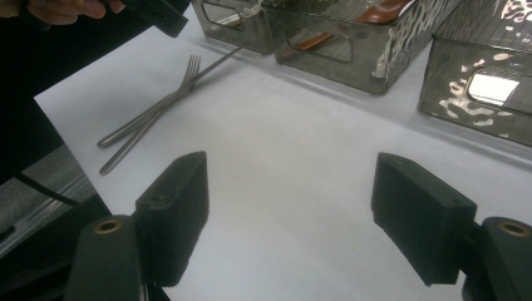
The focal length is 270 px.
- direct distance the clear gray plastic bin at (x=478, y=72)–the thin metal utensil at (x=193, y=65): 33.3 centimeters
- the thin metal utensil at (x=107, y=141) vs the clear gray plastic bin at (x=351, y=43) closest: The clear gray plastic bin
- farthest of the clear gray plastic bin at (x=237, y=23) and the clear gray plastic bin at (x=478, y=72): The clear gray plastic bin at (x=237, y=23)
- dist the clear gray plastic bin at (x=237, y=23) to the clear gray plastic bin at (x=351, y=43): 18.9 centimeters
